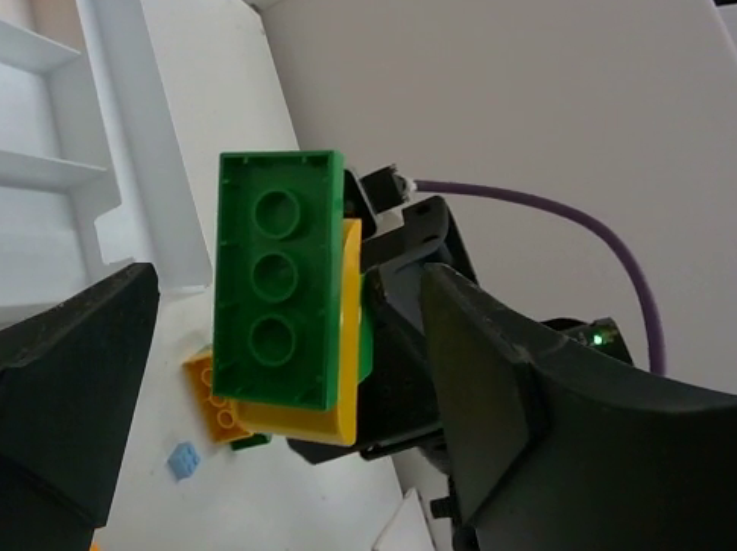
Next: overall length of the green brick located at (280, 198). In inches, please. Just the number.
2.5
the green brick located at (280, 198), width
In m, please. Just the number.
0.032
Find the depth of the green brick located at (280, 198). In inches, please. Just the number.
6.0
